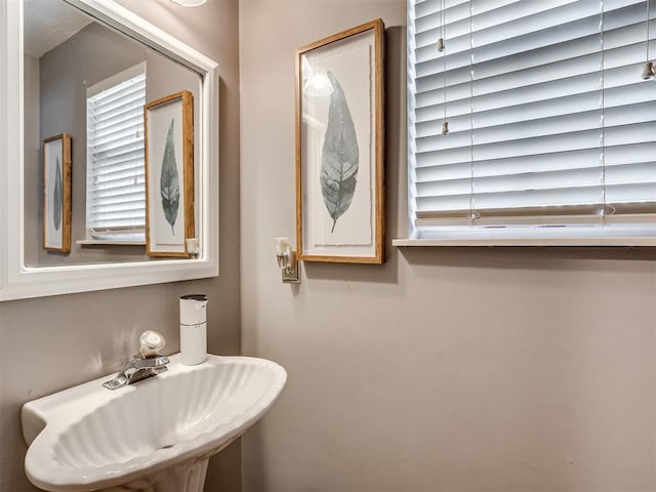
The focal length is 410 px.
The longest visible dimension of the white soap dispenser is 18.8 centimeters.
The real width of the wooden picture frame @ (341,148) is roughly 24.4 centimeters.
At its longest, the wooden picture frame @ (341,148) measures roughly 65.0 centimeters.
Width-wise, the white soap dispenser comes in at 6.8 centimeters.
